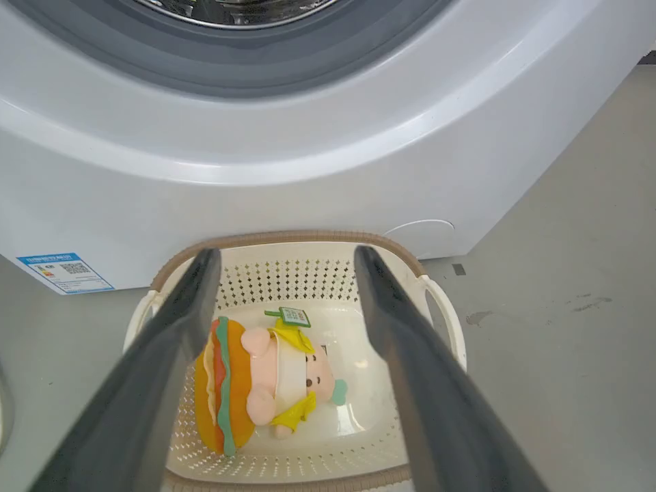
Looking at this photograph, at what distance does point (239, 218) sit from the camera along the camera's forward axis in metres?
0.36

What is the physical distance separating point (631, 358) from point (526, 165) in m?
0.37

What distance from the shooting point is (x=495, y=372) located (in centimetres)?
48.2

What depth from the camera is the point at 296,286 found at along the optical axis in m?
0.47

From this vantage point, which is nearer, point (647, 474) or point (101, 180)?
point (101, 180)

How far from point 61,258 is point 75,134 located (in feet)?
0.64

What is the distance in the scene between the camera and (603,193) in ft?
2.22

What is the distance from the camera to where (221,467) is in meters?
0.30

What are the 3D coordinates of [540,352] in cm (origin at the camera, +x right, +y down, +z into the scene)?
(30.2, 15.3, 50.4)

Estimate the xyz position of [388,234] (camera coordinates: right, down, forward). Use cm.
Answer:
(7.5, -1.4, 43.7)

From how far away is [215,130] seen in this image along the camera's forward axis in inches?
10.96

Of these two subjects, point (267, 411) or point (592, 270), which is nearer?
point (267, 411)

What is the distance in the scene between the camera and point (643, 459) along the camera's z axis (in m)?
0.44

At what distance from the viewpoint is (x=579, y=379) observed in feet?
1.60

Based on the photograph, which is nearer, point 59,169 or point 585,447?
point 59,169

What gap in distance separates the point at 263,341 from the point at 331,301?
13.9 centimetres

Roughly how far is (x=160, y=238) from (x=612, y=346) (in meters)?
0.65
